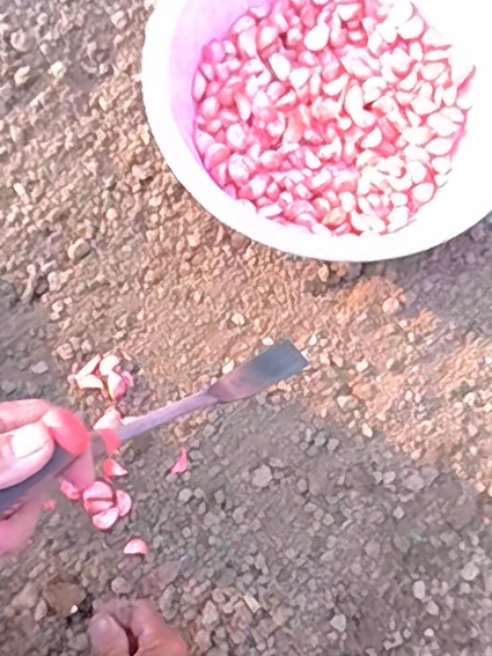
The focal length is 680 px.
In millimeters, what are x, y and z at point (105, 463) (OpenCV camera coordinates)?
(-139, 134, 670)

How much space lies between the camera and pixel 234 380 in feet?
1.72

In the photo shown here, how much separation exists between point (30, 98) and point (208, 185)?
0.27 m

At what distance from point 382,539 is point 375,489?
48mm

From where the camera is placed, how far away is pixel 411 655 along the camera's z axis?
0.66m

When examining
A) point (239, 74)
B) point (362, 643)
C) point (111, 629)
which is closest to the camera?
point (111, 629)

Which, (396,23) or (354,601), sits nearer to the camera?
(354,601)

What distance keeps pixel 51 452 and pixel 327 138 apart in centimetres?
53.8

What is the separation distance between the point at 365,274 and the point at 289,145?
6.39 inches

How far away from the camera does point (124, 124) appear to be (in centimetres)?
75.5

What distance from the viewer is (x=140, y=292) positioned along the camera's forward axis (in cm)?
72.1

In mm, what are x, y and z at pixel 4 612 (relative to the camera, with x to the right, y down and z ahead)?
(-229, 269, 640)

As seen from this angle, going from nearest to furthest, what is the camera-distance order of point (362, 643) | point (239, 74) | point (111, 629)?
point (111, 629) → point (362, 643) → point (239, 74)

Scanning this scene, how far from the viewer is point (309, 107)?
0.74 meters

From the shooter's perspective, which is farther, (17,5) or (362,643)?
(17,5)

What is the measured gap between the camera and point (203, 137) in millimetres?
703

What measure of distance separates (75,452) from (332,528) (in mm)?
416

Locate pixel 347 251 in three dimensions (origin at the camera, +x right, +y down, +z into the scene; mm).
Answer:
(93, -70, 625)

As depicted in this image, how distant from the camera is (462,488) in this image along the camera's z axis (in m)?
0.69

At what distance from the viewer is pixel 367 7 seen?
2.477 feet

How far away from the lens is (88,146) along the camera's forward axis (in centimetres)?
74.5

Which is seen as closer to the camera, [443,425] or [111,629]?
[111,629]

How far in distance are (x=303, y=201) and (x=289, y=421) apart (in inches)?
8.93
